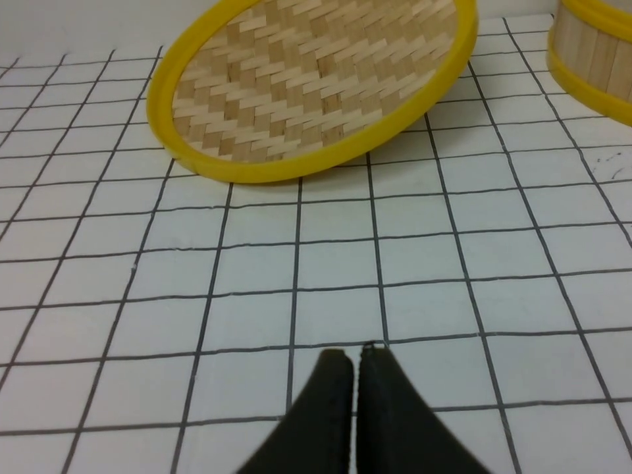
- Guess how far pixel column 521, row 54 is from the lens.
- 52.1 centimetres
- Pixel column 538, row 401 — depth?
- 26.4 centimetres
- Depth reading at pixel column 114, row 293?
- 34.5 centimetres
